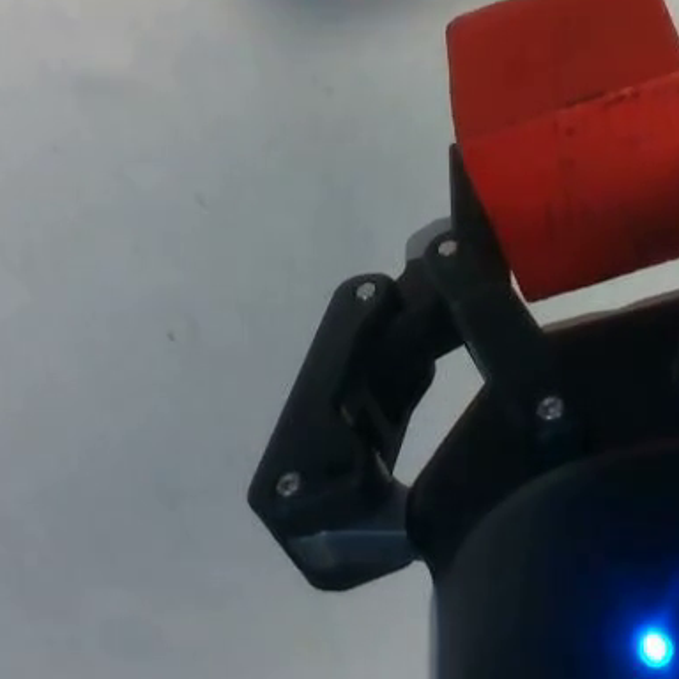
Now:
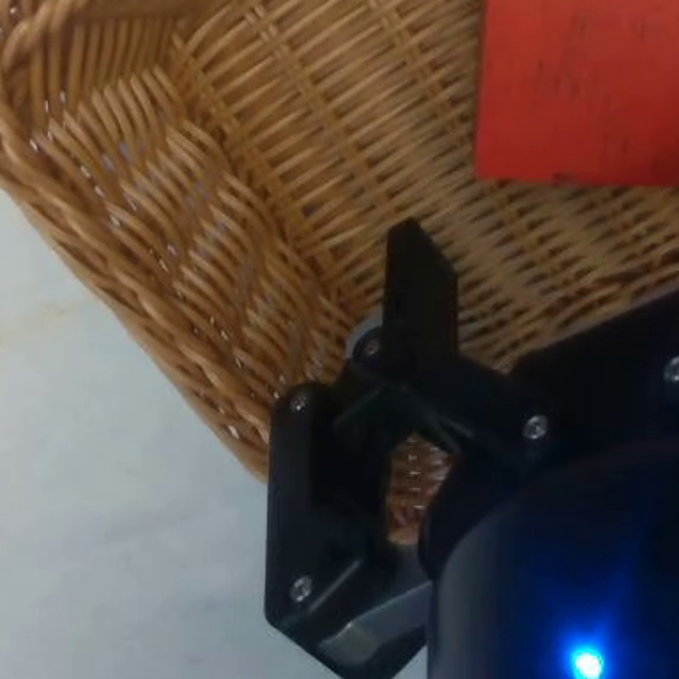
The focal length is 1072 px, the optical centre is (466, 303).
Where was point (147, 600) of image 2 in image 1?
[30, 62]
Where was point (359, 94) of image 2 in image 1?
out of view
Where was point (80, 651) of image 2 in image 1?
out of view
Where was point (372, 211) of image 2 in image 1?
out of view
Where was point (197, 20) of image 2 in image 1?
out of view
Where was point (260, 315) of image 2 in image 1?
out of view
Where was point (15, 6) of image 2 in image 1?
out of view
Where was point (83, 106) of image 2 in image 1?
out of view
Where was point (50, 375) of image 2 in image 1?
out of view
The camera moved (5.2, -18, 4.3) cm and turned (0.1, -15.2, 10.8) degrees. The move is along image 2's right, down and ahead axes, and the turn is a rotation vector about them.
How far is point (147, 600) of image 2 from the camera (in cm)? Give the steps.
Match in image 1: (30, 62)
Lens distortion: small
Corrected for the turn = (30, 62) rotated by (-0.1, 15.2, -10.8) degrees = (301, 135)
Shift in y = 135 − 600 = -465 px
Pixels from centre = 135 − 303 = -168 px
Depth = (focal length × move down − pixels from centre × move ahead) / shift = (1072 × (-18) − (-168) × 4.3) / (-465) = (-19296 − (-722.4)) / (-465) = -18573.6 / (-465) = 39.9 cm
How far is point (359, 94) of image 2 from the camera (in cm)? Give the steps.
Match in image 1: out of view, so can't triangulate
Depth ≈ 29.5 cm
